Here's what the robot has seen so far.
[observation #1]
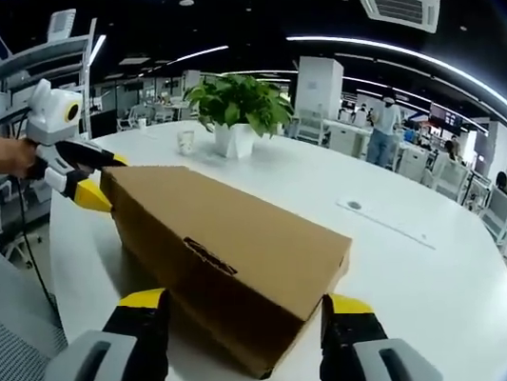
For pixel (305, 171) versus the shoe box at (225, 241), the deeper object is pixel (305, 171).
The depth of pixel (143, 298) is 9 centimeters.
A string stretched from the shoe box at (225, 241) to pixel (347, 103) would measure 684 centimeters.
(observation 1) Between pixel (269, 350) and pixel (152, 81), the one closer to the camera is pixel (269, 350).
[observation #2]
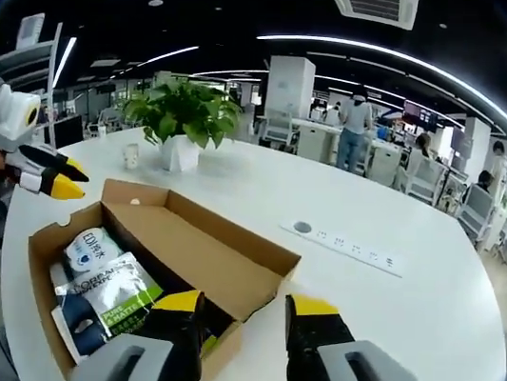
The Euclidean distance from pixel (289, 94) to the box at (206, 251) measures 545 centimeters.
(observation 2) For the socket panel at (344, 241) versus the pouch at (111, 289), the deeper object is the socket panel.
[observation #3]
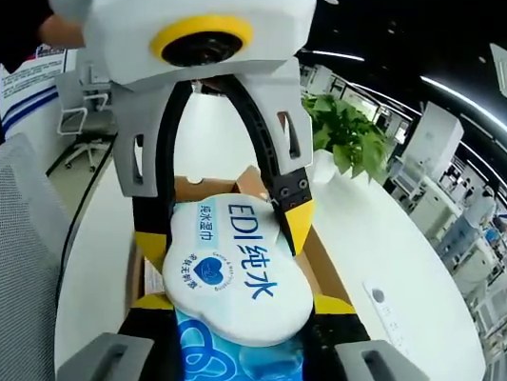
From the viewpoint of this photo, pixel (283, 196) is 11 centimeters away.
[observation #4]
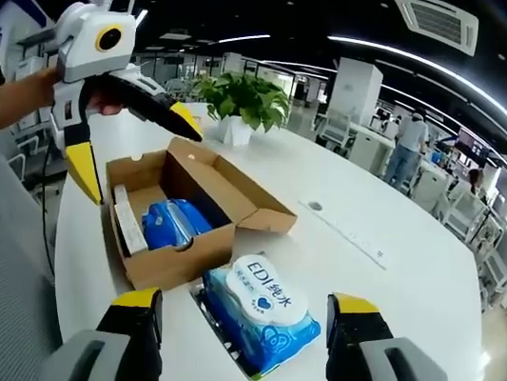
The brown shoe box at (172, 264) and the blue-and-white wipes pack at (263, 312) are 12 centimeters apart.
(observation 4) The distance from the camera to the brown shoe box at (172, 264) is 22 centimeters.
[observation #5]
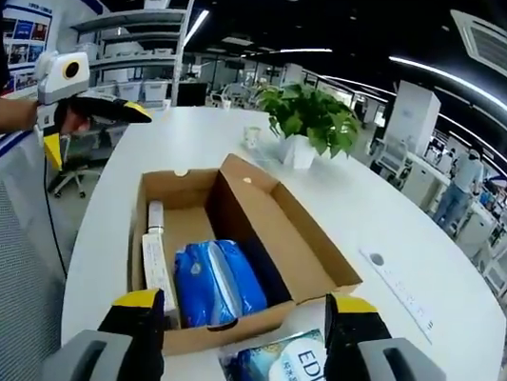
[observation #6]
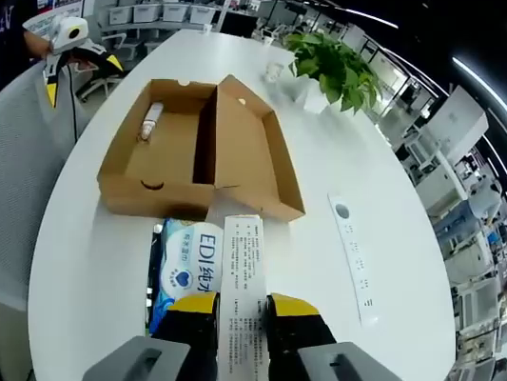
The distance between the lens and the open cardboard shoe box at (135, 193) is 22 centimeters.
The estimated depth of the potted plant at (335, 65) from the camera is 50 centimeters.
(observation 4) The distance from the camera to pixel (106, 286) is 21 centimeters.
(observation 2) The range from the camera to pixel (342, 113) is 235 centimeters.
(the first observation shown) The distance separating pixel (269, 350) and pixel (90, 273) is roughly 28 centimeters.
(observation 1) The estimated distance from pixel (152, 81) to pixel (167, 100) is 150 centimeters.
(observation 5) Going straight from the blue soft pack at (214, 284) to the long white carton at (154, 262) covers 8 centimeters.
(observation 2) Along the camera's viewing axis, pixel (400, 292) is 26 centimeters out.
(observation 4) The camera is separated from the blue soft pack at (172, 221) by 28 centimeters.
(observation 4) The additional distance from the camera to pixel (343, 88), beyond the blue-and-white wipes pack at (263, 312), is 436 centimeters.
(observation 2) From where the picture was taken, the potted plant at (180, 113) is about 53 centimeters away.
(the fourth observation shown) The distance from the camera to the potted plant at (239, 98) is 67 centimeters.
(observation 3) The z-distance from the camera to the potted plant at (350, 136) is 53 centimeters.
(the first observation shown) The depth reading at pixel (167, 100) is 488 centimeters.
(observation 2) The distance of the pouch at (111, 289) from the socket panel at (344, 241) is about 42 centimeters.
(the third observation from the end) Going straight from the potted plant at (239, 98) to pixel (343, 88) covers 520 centimeters.
